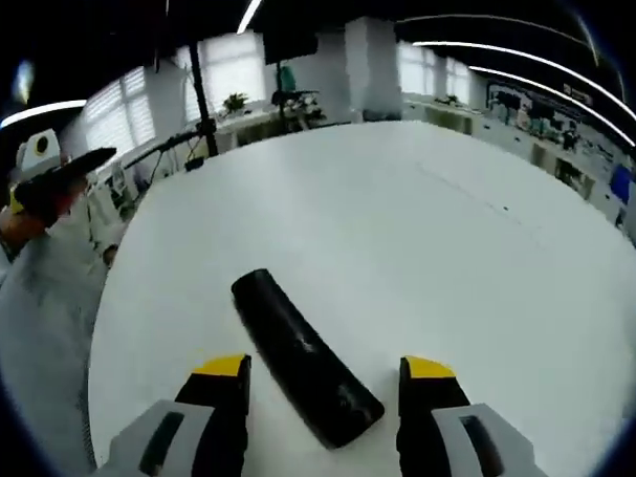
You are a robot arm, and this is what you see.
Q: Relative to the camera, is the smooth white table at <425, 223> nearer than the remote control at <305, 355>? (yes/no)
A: No.
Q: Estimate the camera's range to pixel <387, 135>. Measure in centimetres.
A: Maybe 61.5 centimetres.
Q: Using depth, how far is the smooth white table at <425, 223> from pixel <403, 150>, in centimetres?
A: Estimated: 32.3 centimetres.
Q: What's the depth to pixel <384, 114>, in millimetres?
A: Looks like 2028 millimetres.
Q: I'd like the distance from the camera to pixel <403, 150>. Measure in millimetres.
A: Around 488 millimetres.
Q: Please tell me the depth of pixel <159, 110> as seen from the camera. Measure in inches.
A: It's about 86.6 inches away.
